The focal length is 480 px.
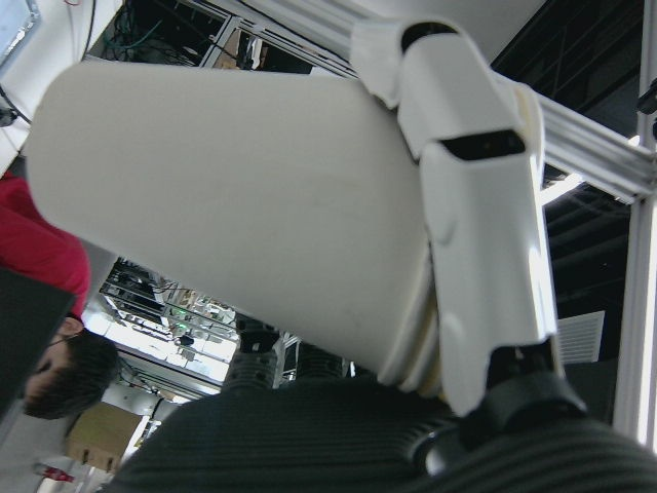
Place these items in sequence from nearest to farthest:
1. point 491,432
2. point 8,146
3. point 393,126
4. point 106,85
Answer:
point 491,432
point 393,126
point 106,85
point 8,146

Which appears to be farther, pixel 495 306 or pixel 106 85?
pixel 106 85

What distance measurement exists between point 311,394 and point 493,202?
0.068 meters

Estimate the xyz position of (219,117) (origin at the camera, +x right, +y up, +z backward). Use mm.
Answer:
(-30, 36, -128)

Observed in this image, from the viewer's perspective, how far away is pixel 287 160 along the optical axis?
120 mm

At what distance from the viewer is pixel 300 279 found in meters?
0.123

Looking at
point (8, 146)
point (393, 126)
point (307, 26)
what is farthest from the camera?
point (8, 146)

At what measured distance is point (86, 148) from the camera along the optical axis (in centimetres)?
14.0

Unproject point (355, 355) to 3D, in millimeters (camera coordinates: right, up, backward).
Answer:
(7, -29, -131)

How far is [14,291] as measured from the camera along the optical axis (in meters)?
0.521

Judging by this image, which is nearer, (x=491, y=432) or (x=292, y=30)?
(x=491, y=432)

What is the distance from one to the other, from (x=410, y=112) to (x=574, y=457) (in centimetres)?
7.3

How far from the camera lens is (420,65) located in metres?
0.104

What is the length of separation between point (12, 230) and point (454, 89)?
46.25 inches

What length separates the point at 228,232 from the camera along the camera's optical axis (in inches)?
5.00

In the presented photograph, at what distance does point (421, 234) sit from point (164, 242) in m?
0.073

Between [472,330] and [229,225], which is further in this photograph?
[229,225]

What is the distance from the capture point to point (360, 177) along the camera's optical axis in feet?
0.379

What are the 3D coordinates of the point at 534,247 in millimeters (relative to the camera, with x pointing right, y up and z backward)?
(39, 1, -91)

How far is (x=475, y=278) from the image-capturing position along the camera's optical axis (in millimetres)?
91

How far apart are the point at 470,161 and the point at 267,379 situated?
0.122m

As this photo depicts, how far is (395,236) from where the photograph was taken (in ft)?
0.375

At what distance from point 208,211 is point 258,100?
3.2 centimetres
